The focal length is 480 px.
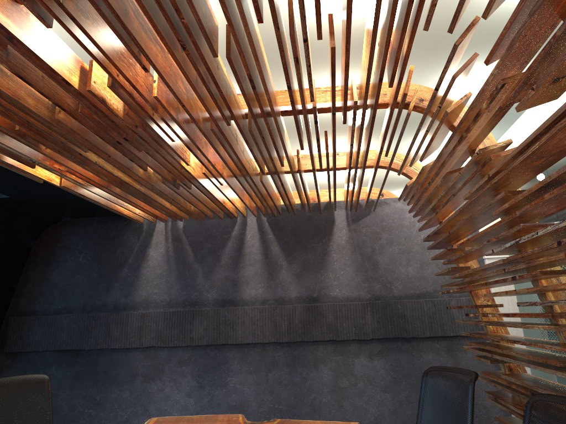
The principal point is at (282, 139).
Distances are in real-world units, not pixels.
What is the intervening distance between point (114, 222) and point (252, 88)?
489 cm

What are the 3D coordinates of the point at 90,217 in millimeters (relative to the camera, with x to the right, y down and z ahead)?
(-2796, 1132, 7037)

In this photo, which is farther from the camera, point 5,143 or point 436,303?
point 436,303

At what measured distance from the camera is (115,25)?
89.5 inches

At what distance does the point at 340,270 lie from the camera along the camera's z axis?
646 centimetres

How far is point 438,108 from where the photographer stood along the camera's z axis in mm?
3127

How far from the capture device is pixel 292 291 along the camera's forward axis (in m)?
6.43

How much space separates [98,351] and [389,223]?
4247mm

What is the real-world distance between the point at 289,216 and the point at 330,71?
418 cm

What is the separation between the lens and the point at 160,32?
231 cm

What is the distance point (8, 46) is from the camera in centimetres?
257

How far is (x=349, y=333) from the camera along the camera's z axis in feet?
20.2

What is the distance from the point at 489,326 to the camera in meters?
4.56

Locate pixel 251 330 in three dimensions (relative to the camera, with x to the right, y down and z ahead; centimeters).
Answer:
(-41, 248, 630)

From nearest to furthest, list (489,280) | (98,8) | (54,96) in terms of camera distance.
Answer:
(98,8) < (54,96) < (489,280)

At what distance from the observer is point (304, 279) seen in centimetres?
647

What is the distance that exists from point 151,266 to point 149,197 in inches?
68.5

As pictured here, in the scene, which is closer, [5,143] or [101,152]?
[5,143]

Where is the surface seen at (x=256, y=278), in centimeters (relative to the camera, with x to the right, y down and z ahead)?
(-36, 188, 653)

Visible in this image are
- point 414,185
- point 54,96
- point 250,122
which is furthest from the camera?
point 414,185

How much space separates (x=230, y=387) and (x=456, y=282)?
337 cm

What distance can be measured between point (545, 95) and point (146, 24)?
1.96 meters

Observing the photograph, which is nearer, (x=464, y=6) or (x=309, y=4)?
(x=464, y=6)
